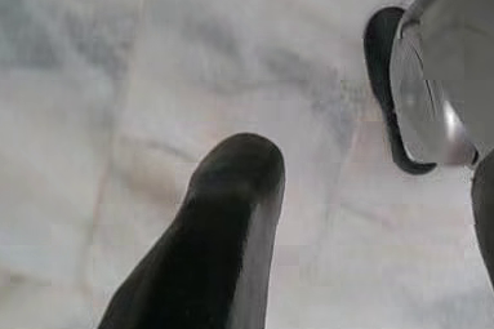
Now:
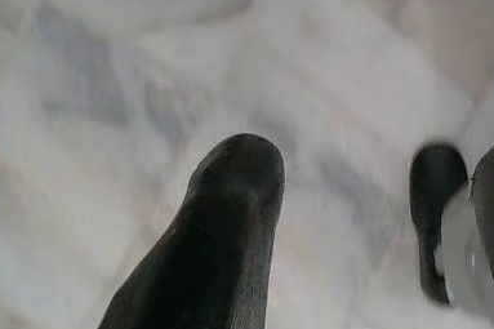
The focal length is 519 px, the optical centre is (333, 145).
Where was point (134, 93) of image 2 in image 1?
[58, 29]
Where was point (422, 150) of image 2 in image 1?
[370, 21]
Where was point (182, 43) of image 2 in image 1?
out of view
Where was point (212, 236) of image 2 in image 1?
on the gripper
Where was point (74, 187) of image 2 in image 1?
[27, 140]
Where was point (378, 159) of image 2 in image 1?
[325, 42]
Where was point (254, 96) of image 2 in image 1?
[182, 4]
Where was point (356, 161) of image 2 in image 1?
[303, 50]
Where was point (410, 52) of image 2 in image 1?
out of view
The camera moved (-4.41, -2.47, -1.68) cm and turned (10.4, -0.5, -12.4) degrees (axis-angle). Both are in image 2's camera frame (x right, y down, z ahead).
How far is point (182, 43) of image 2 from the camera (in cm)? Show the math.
Same point in image 1: out of view, so can't triangulate
Depth: about 62.3 cm
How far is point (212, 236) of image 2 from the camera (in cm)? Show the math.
Same point in image 1: it moves with the camera, so can't triangulate
Depth: about 6.8 cm
